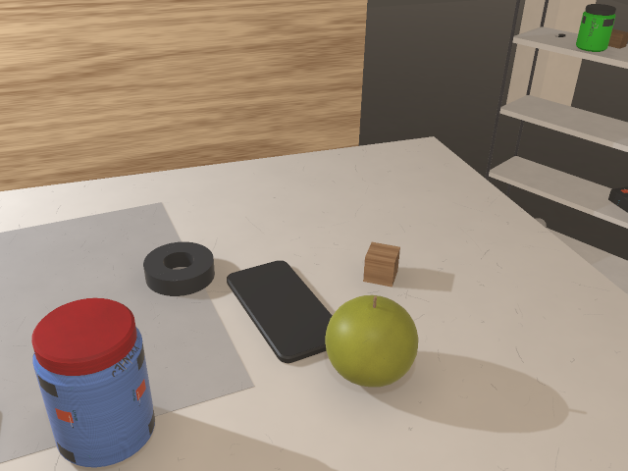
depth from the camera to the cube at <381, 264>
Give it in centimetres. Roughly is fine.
about 65 cm
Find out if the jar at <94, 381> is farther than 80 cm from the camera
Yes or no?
no
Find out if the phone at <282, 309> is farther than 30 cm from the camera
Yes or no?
yes
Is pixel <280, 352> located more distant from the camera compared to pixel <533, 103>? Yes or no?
no
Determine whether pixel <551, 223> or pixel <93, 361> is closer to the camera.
pixel <93, 361>
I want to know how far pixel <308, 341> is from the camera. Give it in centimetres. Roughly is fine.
about 58 cm
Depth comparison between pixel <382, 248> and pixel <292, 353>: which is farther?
pixel <382, 248>
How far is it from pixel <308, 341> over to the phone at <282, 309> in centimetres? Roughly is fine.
about 5 cm
